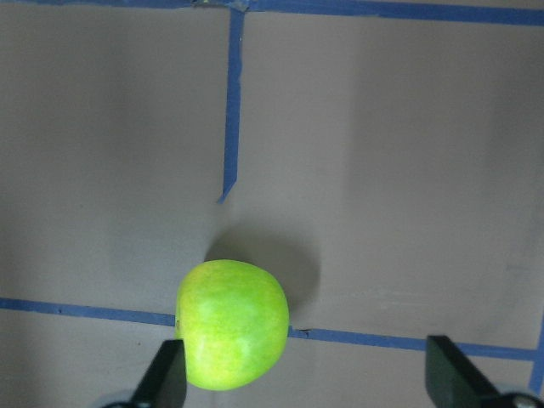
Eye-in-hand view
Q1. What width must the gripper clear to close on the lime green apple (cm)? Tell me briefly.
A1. About 7.0 cm.

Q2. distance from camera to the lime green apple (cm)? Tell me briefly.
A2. 23.3 cm from the camera.

